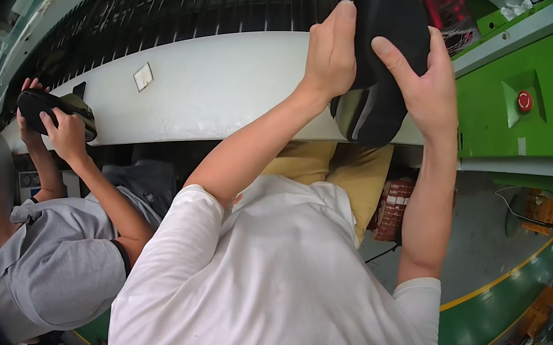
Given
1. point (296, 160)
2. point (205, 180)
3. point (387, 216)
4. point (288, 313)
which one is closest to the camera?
point (288, 313)

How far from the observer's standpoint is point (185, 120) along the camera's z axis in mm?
398

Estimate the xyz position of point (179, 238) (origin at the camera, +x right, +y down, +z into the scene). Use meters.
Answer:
(-0.116, 0.078, 0.225)

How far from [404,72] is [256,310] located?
0.284m

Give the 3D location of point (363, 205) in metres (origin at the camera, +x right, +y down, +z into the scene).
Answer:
(0.239, 0.092, 0.548)

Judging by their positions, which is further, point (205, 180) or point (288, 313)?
point (205, 180)

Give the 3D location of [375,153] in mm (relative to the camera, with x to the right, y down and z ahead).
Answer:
(291, -56, 576)

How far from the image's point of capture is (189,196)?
285 mm

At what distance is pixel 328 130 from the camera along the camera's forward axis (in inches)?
16.47

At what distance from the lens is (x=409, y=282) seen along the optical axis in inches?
10.29

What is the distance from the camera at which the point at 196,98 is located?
394 mm

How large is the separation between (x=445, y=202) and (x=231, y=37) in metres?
0.493

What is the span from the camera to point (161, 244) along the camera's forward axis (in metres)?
0.212

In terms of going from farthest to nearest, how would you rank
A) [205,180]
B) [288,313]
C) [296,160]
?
[296,160]
[205,180]
[288,313]

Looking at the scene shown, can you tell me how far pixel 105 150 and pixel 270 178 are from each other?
0.725 metres

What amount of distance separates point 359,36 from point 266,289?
289 mm

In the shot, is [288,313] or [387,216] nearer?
[288,313]

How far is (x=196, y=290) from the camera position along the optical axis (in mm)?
175

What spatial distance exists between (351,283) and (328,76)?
0.269 m

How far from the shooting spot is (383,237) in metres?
0.634

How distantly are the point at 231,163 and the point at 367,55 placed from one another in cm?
23.0

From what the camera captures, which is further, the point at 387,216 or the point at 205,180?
the point at 387,216

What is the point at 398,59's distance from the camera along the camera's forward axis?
0.170 meters
